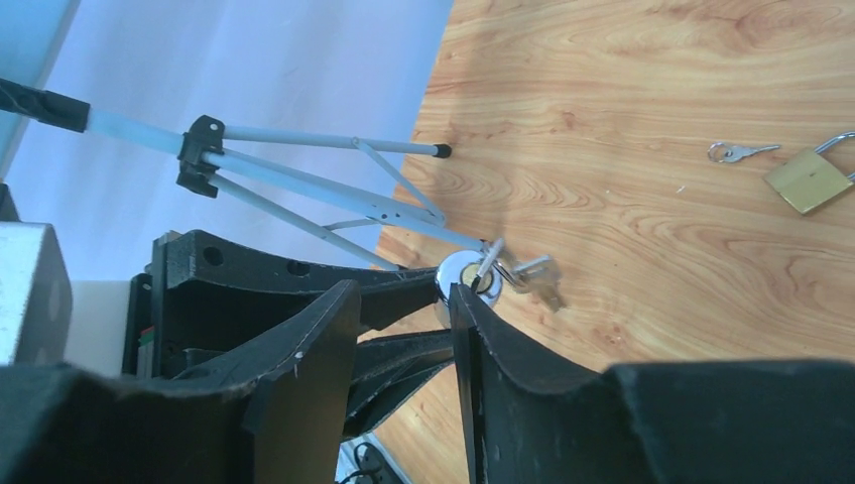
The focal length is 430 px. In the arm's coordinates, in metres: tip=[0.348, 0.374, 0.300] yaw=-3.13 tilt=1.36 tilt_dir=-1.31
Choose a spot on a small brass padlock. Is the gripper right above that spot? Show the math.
Small brass padlock: pixel (806, 180)
Going straight down, the gripper lands at: (708, 349)
Error right in the picture ~ 0.085 m
Error up in the picture ~ 0.100 m
Picture right, in the arm's axes = (cos(yaw), sin(yaw)) = (cos(-3.13), sin(-3.13)) = (-1.000, -0.012)
Picture up, in the arm's axes = (-sin(yaw), cos(yaw)) = (0.012, -1.000)
Move = error right * picture right + error up * picture up = 0.085 * (-1.000, -0.012) + 0.100 * (0.012, -1.000) = (-0.084, -0.101) m
Goal = tip + move = (0.348, 0.374) + (-0.084, -0.101) = (0.264, 0.273) m
Length of the move = sqrt((-0.084)**2 + (-0.101)**2) = 0.131 m
Lined up (within 0.02 m)? 0.131 >= 0.02, so no
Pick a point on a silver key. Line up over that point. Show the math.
Silver key: pixel (725, 153)
Going straight down, the gripper lands at: (708, 349)
Error right in the picture ~ 0.045 m
Error up in the picture ~ 0.143 m
Picture right, in the arm's axes = (cos(yaw), sin(yaw)) = (cos(-3.13), sin(-3.13)) = (-1.000, -0.012)
Picture up, in the arm's axes = (-sin(yaw), cos(yaw)) = (0.012, -1.000)
Move = error right * picture right + error up * picture up = 0.045 * (-1.000, -0.012) + 0.143 * (0.012, -1.000) = (-0.043, -0.144) m
Goal = tip + move = (0.348, 0.374) + (-0.043, -0.144) = (0.305, 0.230) m
Length of the move = sqrt((-0.043)**2 + (-0.144)**2) = 0.150 m
Lined up to begin with (within 0.02 m)? 0.150 >= 0.02, so no
